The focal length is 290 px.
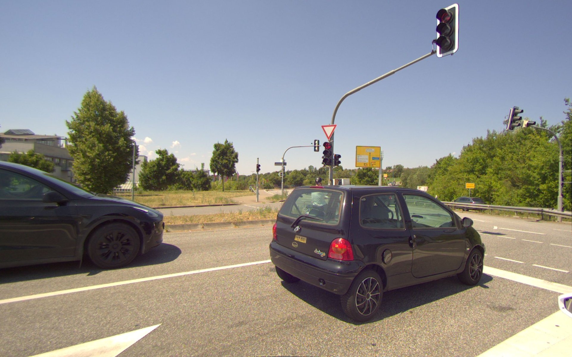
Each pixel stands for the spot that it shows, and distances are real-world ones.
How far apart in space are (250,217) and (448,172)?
1685 inches

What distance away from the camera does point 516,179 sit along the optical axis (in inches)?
1221

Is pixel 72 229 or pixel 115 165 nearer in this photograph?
pixel 72 229

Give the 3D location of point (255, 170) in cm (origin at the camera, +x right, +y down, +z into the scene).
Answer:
(-258, -74, 2312)

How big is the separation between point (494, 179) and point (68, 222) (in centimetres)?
4232

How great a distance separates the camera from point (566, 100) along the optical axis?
25488 millimetres

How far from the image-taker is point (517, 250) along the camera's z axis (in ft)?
22.3

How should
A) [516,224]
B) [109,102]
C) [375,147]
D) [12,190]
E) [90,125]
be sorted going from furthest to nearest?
1. [375,147]
2. [109,102]
3. [90,125]
4. [516,224]
5. [12,190]

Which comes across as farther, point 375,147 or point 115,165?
point 375,147

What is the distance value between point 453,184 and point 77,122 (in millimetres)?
43593

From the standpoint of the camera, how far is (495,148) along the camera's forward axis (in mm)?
37341

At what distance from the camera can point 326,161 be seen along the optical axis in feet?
47.5

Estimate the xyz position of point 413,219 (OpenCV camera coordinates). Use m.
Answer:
(1.99, 0.60, 4.65)

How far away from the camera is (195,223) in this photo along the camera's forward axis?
327 inches

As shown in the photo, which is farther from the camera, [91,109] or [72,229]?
[91,109]

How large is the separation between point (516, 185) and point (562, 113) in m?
7.63

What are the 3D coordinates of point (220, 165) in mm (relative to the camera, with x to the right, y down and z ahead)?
(-10316, -2202, 44379)

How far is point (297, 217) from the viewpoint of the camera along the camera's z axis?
3.61 metres

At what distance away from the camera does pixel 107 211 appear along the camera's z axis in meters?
4.58

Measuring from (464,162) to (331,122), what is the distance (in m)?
34.7

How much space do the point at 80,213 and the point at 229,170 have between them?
41.3 meters

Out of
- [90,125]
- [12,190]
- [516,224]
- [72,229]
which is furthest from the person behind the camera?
[90,125]

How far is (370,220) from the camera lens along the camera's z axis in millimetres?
3979
